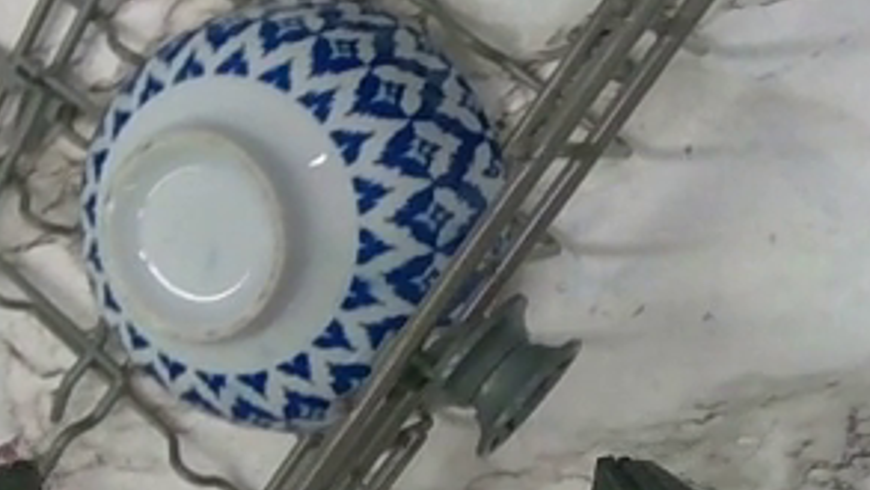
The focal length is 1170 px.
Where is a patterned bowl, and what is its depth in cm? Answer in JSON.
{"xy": [295, 164], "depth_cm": 25.8}
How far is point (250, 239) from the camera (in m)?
0.256
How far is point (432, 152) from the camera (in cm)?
26.5
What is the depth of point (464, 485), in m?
0.317
